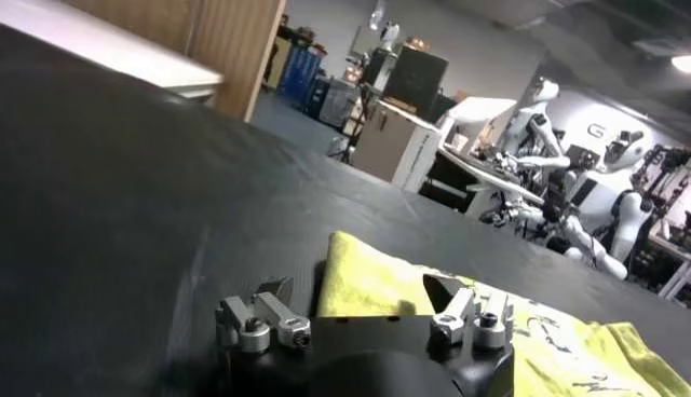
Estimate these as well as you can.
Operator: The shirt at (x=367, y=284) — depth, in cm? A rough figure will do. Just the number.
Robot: 25
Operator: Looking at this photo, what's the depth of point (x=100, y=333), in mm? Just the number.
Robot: 159
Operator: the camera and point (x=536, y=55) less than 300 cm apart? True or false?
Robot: false
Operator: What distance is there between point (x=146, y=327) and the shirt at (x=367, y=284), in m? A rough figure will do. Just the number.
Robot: 0.14
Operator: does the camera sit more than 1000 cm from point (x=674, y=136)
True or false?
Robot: false
